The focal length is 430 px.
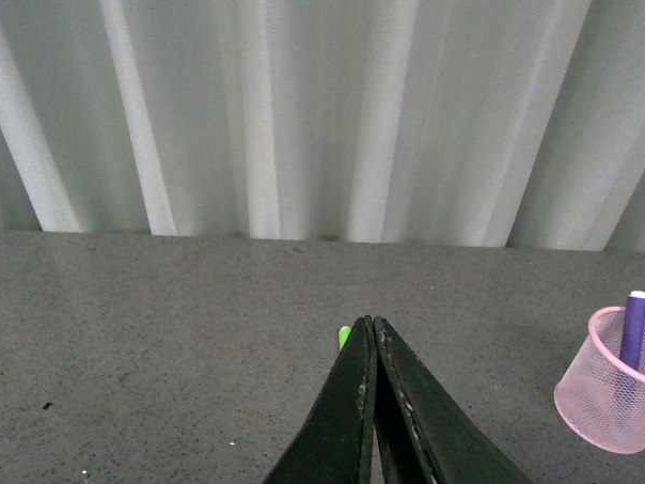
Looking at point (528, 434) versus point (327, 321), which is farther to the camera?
point (327, 321)

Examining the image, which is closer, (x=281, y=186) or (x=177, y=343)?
(x=177, y=343)

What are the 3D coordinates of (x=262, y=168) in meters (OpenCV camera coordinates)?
(-0.079, -0.097, 0.563)

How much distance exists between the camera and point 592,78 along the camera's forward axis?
0.522 metres

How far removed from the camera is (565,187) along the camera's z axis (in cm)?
60.0

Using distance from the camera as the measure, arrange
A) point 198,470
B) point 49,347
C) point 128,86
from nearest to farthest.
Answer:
point 198,470, point 49,347, point 128,86

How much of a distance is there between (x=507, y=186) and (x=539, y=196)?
0.088m

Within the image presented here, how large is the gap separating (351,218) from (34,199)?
44.8 cm

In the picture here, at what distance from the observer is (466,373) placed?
17.09 inches

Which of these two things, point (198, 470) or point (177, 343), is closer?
point (198, 470)

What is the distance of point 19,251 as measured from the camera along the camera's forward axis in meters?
0.578

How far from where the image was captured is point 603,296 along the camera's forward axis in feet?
1.818

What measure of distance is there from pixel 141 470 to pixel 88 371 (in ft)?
0.426

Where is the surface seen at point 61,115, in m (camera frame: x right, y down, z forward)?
(-0.332, -0.160, 0.541)

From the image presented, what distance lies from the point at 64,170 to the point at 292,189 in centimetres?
30.6

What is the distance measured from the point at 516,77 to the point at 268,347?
423 millimetres

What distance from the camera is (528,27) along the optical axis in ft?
1.541

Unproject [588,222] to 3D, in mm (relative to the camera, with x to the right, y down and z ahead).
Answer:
(386, -28, 609)

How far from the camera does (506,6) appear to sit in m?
0.470

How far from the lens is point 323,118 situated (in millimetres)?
550

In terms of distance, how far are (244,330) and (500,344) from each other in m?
0.286

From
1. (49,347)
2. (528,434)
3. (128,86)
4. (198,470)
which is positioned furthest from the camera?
(128,86)

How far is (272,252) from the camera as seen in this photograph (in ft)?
1.981
